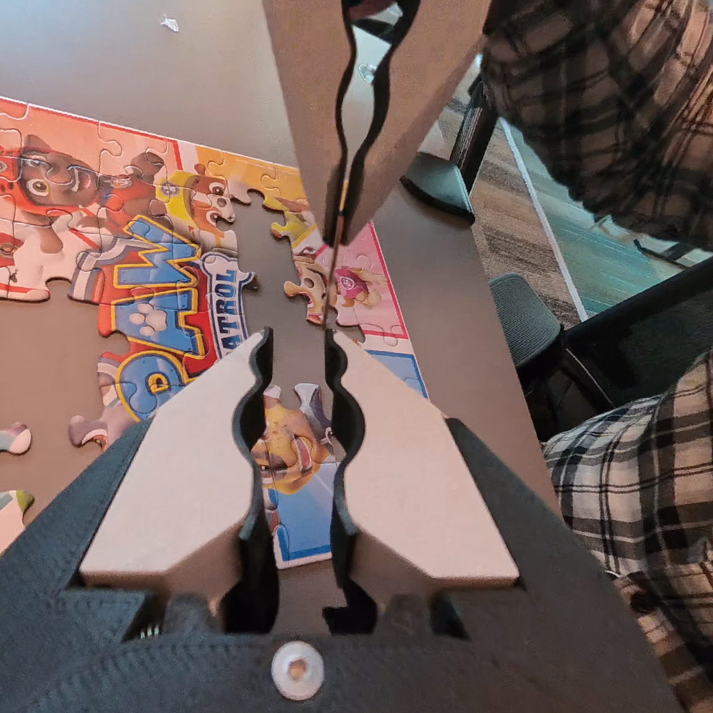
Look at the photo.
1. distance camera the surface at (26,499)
122 millimeters
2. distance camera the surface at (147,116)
233 millimeters
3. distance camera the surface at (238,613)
140 millimeters
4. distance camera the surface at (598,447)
365 millimeters
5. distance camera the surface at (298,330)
217 millimeters
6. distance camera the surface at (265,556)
154 millimeters
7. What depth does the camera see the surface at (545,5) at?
228 millimeters
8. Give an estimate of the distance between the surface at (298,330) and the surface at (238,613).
130 millimeters
